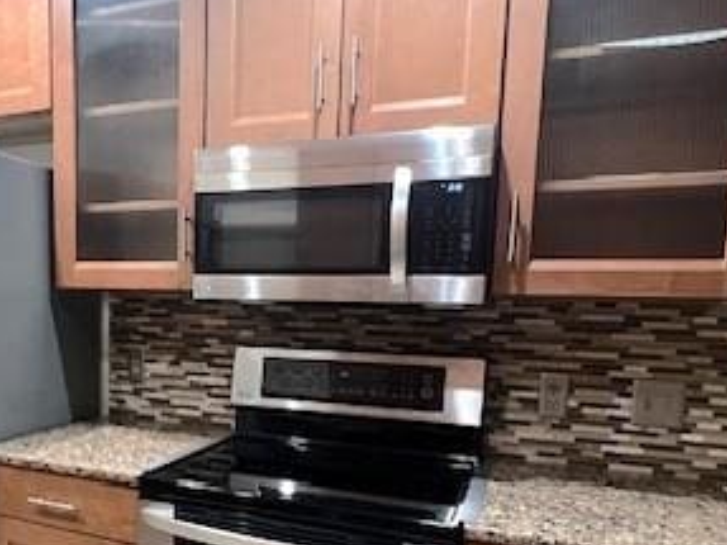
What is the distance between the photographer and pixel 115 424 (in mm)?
2242

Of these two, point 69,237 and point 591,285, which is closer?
point 591,285

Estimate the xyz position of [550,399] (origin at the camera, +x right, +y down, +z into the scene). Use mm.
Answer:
(477, 349, 1938)

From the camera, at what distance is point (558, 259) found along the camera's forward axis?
1.71 metres

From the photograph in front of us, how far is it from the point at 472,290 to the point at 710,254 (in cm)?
48

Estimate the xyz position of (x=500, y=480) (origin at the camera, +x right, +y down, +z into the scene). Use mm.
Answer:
(330, 528, 1776)

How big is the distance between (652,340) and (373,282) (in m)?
0.73

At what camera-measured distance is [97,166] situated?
2.07 metres

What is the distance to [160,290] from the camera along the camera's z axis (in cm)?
197

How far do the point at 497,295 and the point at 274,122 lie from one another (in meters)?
0.71

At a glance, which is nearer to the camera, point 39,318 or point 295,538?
point 295,538

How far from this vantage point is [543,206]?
1.73 metres

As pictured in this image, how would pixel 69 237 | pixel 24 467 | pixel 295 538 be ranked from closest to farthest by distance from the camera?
pixel 295 538 → pixel 24 467 → pixel 69 237

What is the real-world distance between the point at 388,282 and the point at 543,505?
1.98 feet

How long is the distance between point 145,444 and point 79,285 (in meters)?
0.53

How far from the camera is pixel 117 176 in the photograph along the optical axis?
2.06 meters

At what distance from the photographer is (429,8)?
5.81 feet

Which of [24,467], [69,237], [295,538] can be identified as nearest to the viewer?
[295,538]

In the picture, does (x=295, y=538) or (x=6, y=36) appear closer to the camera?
(x=295, y=538)

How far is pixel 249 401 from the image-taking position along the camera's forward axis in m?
2.03

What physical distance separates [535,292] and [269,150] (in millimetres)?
719

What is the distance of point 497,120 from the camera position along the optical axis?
1724 millimetres

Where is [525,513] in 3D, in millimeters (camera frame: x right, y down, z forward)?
(333, 517, 1504)
